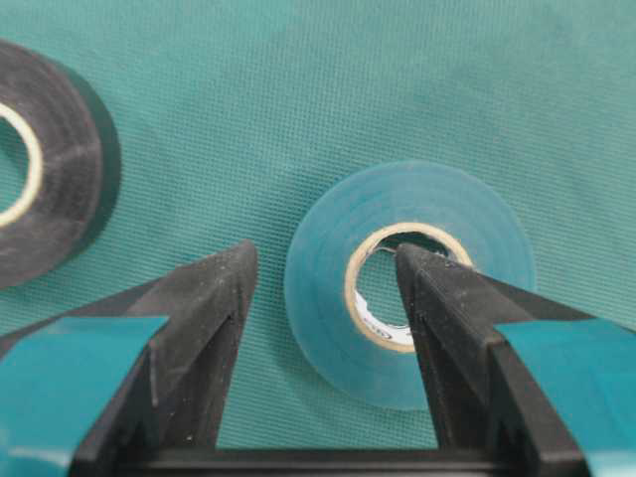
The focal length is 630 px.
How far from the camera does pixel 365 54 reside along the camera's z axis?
0.19m

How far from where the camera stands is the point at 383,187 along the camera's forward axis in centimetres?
17.4

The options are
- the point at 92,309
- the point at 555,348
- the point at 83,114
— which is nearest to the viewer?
the point at 555,348

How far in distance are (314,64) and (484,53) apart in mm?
51

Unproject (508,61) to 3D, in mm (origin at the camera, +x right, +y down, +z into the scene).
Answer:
(60, -52, 188)

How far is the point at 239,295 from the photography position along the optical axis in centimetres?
14.8

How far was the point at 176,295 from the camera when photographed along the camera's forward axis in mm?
119

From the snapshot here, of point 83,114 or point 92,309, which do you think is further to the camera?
point 83,114

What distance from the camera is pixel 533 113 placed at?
0.19 metres

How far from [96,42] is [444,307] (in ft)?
0.44

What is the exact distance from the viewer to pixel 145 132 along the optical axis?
7.53 inches

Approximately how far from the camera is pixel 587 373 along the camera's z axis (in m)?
0.08

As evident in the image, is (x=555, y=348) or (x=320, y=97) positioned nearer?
(x=555, y=348)

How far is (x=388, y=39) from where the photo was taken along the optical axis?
18.8 cm

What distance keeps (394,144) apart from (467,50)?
0.04 metres

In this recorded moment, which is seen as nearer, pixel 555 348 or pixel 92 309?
pixel 555 348

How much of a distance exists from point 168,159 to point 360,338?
7.8 centimetres

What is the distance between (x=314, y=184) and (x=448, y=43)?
0.06m

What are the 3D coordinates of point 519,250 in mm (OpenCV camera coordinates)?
(59, 5, 176)

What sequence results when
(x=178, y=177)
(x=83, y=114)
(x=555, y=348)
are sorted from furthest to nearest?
(x=178, y=177)
(x=83, y=114)
(x=555, y=348)

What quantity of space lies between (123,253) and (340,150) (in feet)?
0.24

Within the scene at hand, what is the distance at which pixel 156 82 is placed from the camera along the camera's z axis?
0.19 metres

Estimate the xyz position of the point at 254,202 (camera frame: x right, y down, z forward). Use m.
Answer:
(-0.016, -0.010, 0.193)
